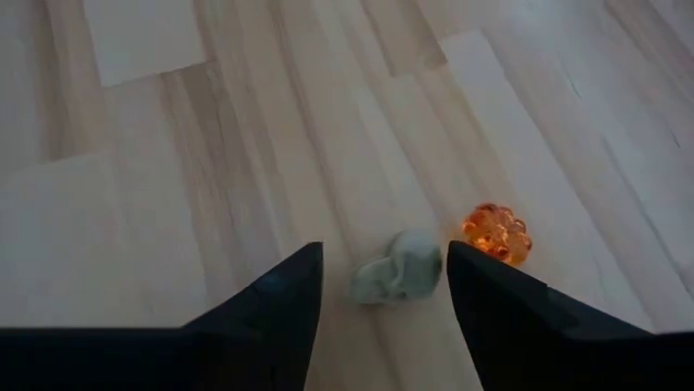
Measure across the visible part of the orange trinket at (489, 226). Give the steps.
Actual size ≈ 2.3 cm
Edge pixels: (468, 216), (530, 247)
Size in pixels = sqrt((530 - 468)^2 + (247 - 216)^2) = 69 px
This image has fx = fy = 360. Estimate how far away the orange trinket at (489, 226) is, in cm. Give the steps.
Depth = focal length * actual size / size in pixels = 360 * 2.3 / 69 = 12.0 cm
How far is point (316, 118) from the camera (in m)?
0.14
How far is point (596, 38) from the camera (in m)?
0.17
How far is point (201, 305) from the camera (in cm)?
11.7
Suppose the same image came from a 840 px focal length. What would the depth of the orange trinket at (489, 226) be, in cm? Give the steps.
Depth = focal length * actual size / size in pixels = 840 * 2.3 / 69 = 28.0 cm
